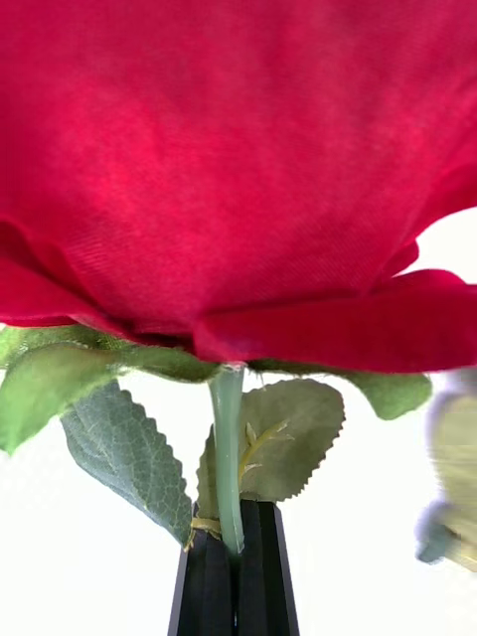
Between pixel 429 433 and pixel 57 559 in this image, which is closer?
pixel 429 433

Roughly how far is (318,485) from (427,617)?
102 mm

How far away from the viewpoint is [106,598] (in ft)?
0.683

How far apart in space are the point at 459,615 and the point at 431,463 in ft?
0.322

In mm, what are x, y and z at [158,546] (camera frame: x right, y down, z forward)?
(-39, 113, 192)

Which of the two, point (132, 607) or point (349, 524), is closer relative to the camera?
point (349, 524)

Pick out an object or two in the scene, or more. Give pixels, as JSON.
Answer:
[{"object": "stem", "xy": [226, 451]}]

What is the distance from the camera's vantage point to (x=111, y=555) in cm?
19.6

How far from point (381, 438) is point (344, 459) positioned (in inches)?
0.71

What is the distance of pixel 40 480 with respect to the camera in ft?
0.598

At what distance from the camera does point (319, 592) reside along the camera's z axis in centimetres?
19.5

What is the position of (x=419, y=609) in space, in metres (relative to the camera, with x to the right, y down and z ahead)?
(0.092, 0.147, 0.194)

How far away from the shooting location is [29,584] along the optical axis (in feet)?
0.684

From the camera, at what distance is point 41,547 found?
198 mm

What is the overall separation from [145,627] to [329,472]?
146mm

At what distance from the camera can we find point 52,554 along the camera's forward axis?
199 millimetres

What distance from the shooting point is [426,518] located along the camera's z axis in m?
0.174
